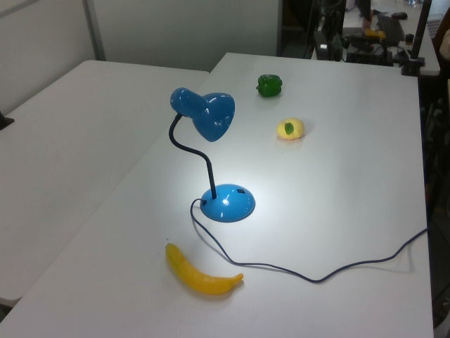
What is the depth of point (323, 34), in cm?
100.0
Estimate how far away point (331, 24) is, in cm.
101.8
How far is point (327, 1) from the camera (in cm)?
97.4
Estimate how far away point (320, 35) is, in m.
1.009
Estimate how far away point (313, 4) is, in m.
1.007
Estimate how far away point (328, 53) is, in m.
1.077
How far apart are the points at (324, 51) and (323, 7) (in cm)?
11.9
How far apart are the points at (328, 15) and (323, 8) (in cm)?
2.5
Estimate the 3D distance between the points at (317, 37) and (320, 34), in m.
0.018
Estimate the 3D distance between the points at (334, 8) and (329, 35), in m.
0.071
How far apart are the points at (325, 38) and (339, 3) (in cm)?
8.2
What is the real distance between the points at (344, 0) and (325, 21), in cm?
6.1
